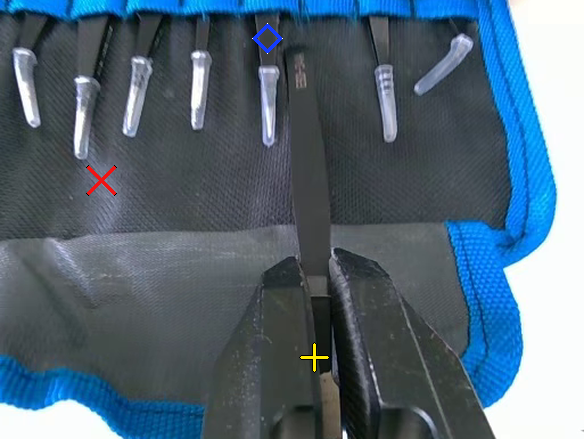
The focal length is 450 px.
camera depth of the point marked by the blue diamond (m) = 0.136
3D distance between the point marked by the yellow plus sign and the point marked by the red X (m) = 0.089
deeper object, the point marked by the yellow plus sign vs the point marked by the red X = point marked by the red X
